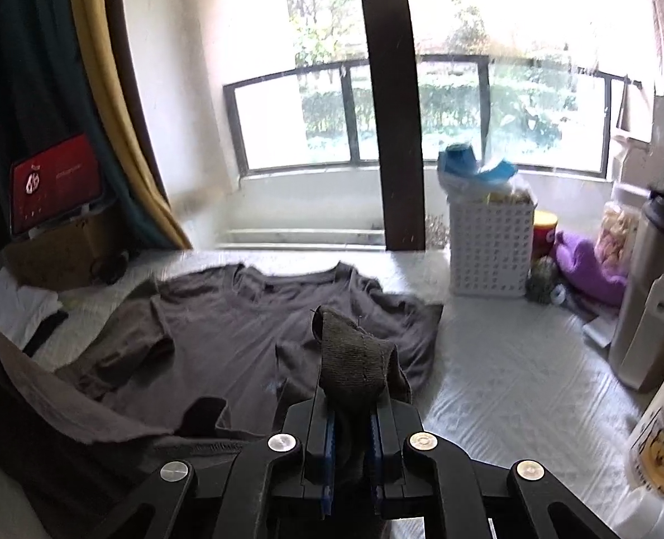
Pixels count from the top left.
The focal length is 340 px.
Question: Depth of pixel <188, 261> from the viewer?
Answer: It's about 58.3 cm away.

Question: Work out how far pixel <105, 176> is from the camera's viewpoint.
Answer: 54.5 cm from the camera.

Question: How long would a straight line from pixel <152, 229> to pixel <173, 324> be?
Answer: It's about 28.0 cm.

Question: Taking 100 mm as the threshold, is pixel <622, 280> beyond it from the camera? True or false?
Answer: True

